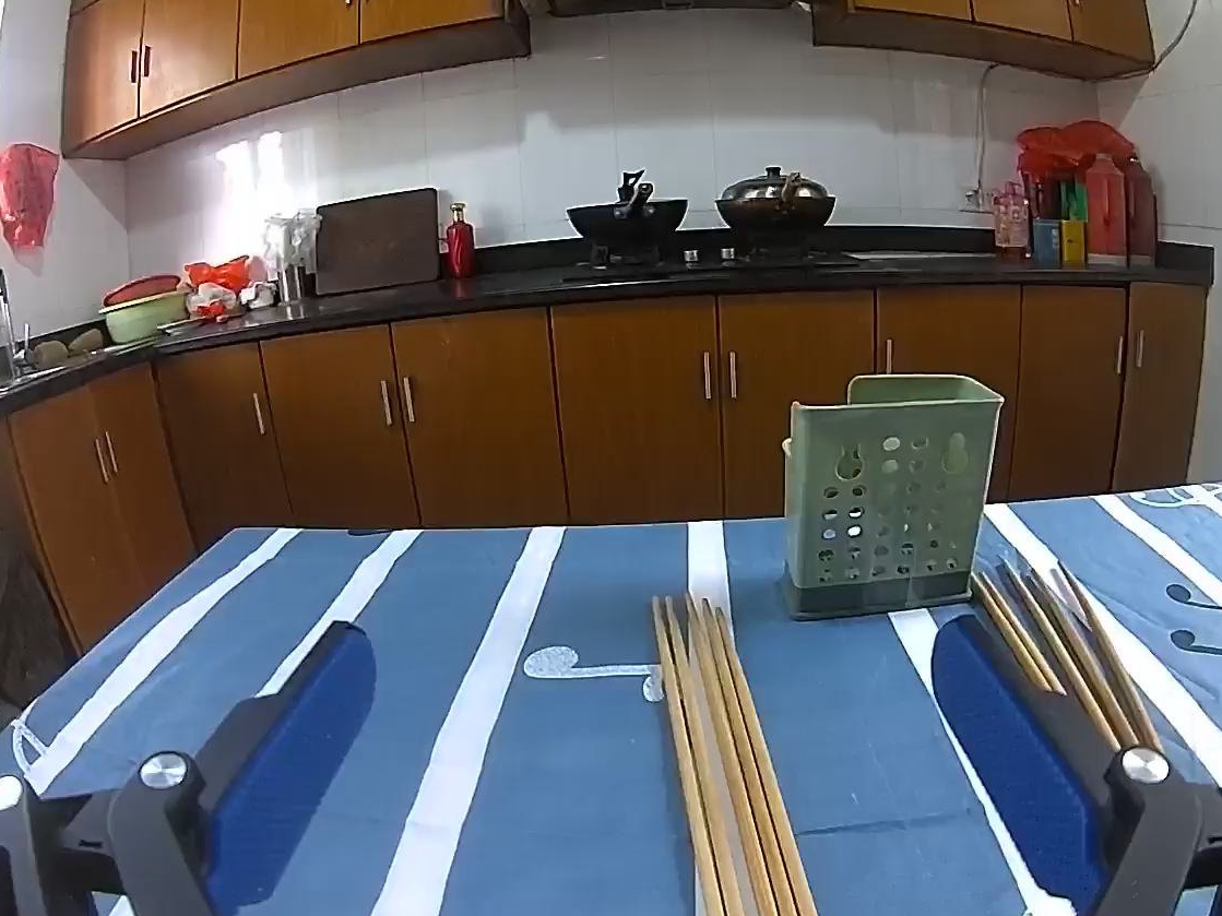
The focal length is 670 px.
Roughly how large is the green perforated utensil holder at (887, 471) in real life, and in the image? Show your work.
Actual span ~ 15.4 cm
Edges: (892, 375), (894, 609)
Apparent span = sqrt((894 - 892)**2 + (609 - 375)**2) = 234 px
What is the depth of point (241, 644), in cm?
38.9
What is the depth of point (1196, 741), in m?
0.241
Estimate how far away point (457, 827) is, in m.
0.258
